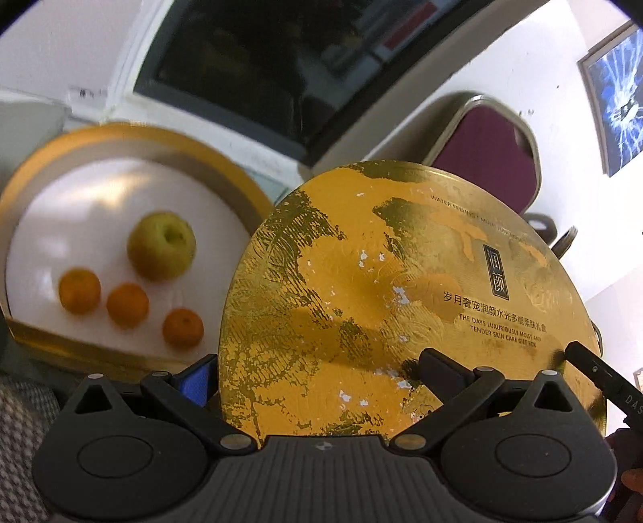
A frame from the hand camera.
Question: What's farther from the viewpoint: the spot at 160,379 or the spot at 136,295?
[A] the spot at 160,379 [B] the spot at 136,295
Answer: B

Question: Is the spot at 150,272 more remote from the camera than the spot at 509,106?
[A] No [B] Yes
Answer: A

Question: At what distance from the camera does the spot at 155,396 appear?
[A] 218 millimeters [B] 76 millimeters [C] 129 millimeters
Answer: B

